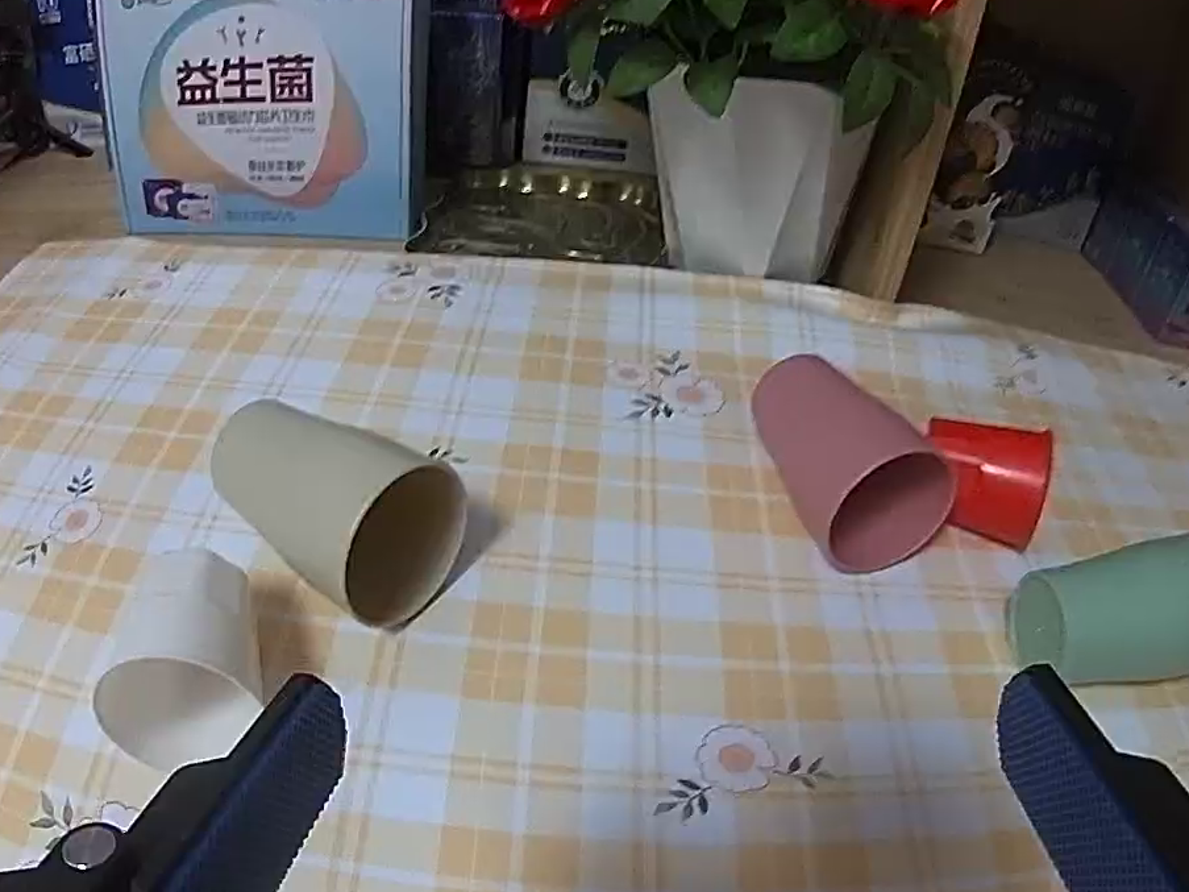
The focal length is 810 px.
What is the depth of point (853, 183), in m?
0.55
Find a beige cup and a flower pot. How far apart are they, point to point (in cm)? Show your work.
Beige cup: pixel (360, 514), depth ≈ 27.0 cm
Flower pot: pixel (755, 187), depth ≈ 51.5 cm
Difference in the image plane ≈ 25.4 cm
Depth difference = 51.5 - 27.0 = 24.5 cm
Distance = sqrt(difference in the image plane^2 + depth difference^2) = sqrt(25.4^2 + 24.5^2) = 35.3 cm
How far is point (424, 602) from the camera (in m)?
0.32
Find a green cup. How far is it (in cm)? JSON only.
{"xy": [1150, 610], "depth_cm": 31.0}
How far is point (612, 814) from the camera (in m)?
0.27
